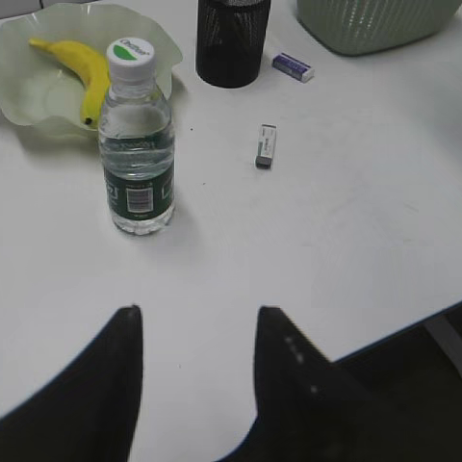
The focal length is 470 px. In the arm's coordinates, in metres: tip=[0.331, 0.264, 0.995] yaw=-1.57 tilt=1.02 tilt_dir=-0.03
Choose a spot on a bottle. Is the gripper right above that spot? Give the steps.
Bottle: at (135, 144)
Where the gripper would land: below the image
Error right in the image ≈ -0.036 m
Error up in the image ≈ 0.197 m
Image right, in the arm's axes = (cos(yaw), sin(yaw)) = (cos(-1.57), sin(-1.57)) = (0.001, -1.000)
Image up, in the arm's axes = (-sin(yaw), cos(yaw)) = (1.000, 0.001)
Move = error right · image right + error up · image up = -0.036 · (0.001, -1.000) + 0.197 · (1.000, 0.001) = (0.197, 0.036) m
New position = tip + move = (0.331, 0.264) + (0.197, 0.036) = (0.528, 0.300) m
Distance to move = √(0.197² + 0.036²) = 0.200 m
Lined up (within 0.02 m)? 0.200 ≥ 0.02, so no
